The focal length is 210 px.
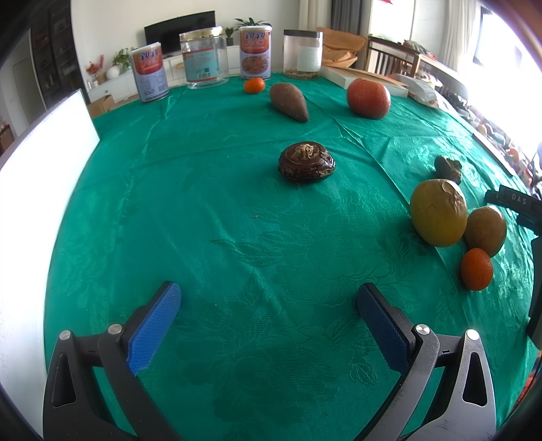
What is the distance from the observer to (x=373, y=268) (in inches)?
4.74

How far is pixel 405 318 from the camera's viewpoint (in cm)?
7.0

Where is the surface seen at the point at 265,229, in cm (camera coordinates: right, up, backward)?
(-0.2, -0.3, -13.8)

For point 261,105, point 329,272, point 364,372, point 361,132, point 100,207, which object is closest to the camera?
point 364,372

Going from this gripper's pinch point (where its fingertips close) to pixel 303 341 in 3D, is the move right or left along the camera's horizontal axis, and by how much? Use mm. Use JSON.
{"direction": "right", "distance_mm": 19}

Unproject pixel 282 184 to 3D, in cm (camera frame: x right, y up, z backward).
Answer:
(1.0, 3.2, -16.3)

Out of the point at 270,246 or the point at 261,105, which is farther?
the point at 261,105

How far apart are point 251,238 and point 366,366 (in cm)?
10.5

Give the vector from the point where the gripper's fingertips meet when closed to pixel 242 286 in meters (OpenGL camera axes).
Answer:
(-0.015, 0.000, 0.016)

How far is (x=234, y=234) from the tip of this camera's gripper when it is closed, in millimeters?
36

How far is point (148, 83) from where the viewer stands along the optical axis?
0.904 feet

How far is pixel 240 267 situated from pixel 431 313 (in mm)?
131

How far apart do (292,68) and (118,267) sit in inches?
18.15

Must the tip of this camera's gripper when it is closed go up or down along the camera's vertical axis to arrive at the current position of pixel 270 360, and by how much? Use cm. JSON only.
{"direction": "down", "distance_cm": 3.4}

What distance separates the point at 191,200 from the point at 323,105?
0.240m

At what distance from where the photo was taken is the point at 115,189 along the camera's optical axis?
0.537ft

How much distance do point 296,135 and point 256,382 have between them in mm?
218

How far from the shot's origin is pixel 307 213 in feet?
0.478

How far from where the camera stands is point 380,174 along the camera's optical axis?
0.575 feet

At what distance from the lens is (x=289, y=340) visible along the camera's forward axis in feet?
0.317

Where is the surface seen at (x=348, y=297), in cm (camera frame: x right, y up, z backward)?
(4.6, -4.2, -11.0)

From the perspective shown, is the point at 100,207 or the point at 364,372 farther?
the point at 100,207

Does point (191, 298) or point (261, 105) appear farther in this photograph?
point (261, 105)

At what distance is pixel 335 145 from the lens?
200mm

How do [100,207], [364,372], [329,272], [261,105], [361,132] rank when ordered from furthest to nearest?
1. [261,105]
2. [361,132]
3. [100,207]
4. [329,272]
5. [364,372]

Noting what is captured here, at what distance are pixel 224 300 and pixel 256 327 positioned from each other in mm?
23

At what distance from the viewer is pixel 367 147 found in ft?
0.663
